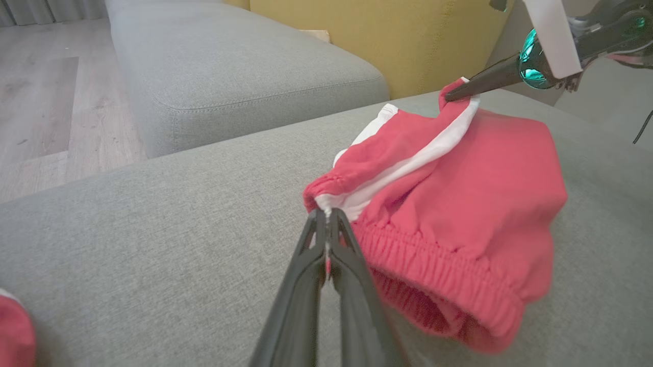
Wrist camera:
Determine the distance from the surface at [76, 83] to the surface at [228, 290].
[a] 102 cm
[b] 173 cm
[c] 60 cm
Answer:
b
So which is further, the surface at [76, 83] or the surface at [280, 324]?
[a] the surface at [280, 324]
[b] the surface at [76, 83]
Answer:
b
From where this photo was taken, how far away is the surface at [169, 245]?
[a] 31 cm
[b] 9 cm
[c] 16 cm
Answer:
c
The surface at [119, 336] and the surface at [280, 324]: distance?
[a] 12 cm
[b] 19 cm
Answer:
a
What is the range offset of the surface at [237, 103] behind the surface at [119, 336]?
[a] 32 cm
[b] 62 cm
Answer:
a
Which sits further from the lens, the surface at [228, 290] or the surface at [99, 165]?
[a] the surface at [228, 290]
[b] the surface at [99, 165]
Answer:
b
